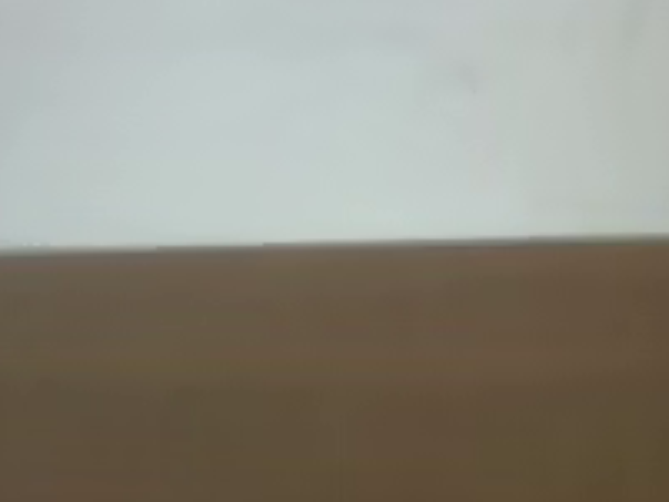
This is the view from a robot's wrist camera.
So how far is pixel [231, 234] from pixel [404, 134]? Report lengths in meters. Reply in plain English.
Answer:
I get 0.127 meters.
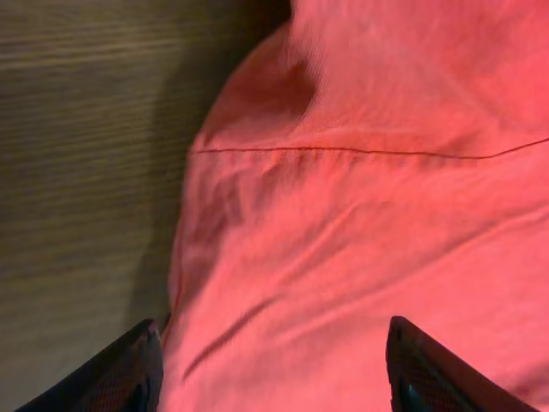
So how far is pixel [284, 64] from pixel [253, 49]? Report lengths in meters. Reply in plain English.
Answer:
I get 0.014 meters.
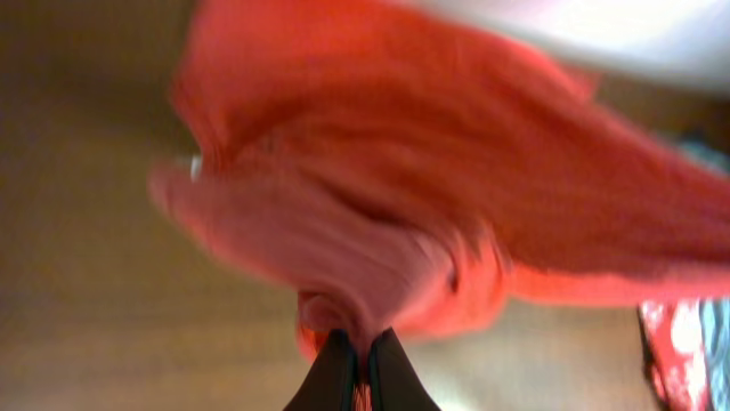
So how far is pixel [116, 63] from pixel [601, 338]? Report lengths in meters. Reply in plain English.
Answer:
I get 0.805 meters.
